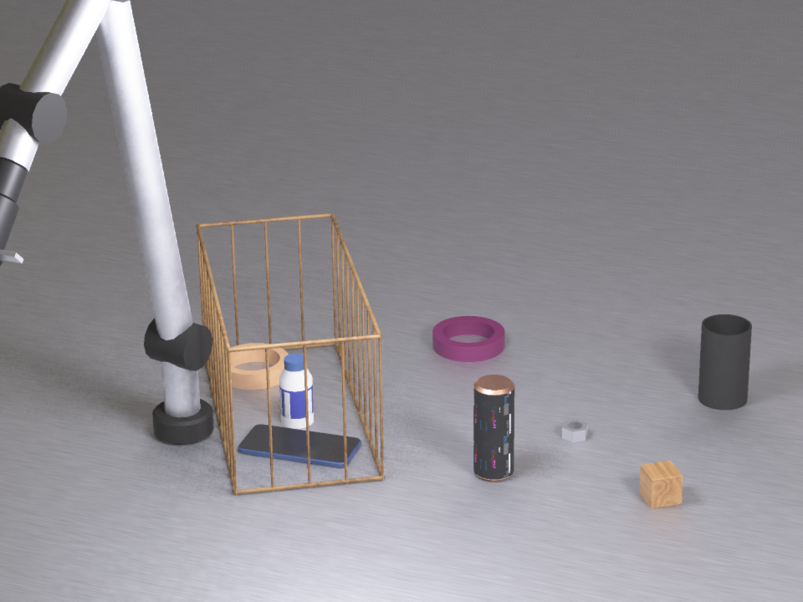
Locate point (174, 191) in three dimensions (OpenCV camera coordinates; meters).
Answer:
(-0.393, -0.189, 3.791)

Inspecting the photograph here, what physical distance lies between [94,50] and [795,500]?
2174 millimetres

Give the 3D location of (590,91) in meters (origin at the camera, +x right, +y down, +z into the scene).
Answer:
(0.366, -0.405, 4.230)

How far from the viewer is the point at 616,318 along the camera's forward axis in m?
3.308

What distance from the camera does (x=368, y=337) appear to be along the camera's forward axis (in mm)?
2777

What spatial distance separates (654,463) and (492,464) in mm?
210

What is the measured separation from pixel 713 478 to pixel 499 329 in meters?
0.486

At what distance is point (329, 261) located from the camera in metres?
3.514

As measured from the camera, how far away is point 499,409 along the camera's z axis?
2.815 m

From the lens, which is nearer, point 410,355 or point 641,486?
point 641,486

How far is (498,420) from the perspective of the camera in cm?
282.1

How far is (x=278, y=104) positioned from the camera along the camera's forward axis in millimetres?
4185

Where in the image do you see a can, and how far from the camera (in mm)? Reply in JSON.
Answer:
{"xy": [493, 427], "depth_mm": 2826}

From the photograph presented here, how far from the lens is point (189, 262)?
3.518 m

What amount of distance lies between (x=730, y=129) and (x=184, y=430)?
1490 millimetres

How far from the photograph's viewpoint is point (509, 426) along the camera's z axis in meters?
2.835

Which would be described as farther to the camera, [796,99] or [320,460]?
[796,99]

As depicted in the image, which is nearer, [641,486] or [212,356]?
[641,486]

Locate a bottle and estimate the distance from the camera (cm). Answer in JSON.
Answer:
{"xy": [295, 393], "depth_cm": 298.0}
